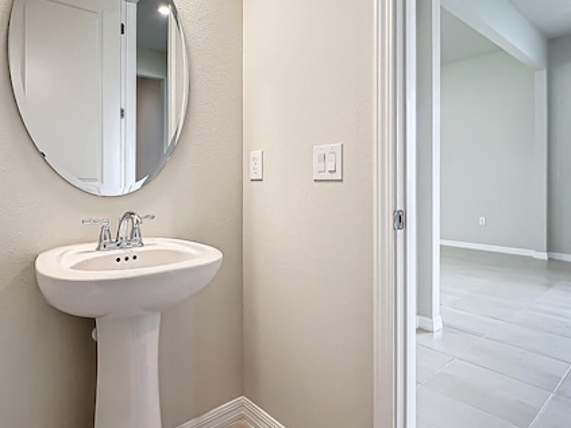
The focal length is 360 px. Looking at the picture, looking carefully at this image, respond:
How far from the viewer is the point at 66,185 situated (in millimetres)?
1065

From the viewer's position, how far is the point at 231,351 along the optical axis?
157cm

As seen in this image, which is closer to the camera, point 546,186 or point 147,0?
point 147,0

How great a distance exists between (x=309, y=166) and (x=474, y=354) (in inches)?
69.3

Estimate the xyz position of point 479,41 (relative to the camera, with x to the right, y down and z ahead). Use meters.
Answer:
(2.37, -2.17, 4.64)

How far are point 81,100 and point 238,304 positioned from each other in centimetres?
102

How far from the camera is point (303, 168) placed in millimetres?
1297

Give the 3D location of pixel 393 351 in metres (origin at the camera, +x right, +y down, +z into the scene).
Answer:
(0.29, 0.38, 1.10)

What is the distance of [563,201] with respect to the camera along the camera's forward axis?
489cm

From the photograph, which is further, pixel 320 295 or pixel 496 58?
pixel 496 58

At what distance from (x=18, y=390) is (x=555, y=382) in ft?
7.80

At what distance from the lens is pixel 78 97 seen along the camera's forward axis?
110cm

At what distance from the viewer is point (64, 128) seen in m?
1.06

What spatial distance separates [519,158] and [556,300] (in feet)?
7.88

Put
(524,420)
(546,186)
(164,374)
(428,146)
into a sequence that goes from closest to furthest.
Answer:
(164,374), (524,420), (428,146), (546,186)

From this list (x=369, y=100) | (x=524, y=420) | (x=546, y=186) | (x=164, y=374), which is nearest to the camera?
(x=369, y=100)

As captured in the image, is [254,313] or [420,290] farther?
[420,290]

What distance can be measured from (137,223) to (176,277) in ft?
1.16

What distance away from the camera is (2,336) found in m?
0.96

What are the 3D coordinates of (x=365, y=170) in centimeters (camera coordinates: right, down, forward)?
(23, -14, 112)

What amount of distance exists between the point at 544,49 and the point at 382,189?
504 cm

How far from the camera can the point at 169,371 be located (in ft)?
4.48

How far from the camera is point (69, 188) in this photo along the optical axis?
1.07 metres
